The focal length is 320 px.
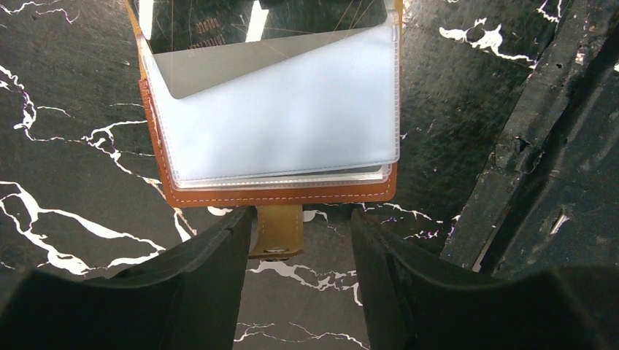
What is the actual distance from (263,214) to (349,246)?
0.049 metres

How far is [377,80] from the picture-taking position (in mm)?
119

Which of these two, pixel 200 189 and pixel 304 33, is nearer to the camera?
pixel 304 33

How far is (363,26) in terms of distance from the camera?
4.45 inches

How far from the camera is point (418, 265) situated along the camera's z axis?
0.080 m

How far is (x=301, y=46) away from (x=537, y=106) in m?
0.115

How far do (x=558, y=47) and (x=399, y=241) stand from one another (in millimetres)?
114

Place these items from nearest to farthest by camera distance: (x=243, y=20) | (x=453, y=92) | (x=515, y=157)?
1. (x=243, y=20)
2. (x=453, y=92)
3. (x=515, y=157)

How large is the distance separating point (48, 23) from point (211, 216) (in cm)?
10.2

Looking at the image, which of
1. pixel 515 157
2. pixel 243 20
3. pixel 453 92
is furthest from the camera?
pixel 515 157

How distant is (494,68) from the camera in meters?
0.130

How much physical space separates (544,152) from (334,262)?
11.6 cm

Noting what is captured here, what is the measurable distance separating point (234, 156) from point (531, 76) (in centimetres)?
13.5

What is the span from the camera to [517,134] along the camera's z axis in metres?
0.152

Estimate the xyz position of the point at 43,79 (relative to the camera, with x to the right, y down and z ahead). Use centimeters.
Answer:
(-10.9, -4.1, 13.0)

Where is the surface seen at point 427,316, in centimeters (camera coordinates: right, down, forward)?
(2.3, 2.6, 5.8)

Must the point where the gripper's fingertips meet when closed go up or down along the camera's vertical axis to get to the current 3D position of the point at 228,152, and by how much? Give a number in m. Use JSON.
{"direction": "up", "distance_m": 0.028}

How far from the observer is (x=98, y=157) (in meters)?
0.142

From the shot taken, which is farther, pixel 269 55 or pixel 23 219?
pixel 23 219

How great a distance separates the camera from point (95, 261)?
0.531 ft

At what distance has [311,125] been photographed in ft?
0.406

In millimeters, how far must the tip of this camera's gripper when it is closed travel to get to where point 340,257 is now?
34

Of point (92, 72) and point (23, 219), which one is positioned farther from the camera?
point (23, 219)

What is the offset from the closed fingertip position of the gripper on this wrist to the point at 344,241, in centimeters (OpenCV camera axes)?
(2.3, 1.4, 0.9)

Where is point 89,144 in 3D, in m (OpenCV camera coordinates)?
(-0.096, -0.015, 0.140)

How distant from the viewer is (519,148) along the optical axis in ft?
0.506

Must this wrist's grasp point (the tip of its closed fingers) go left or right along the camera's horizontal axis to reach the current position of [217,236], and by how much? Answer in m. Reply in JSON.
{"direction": "left", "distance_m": 0.026}
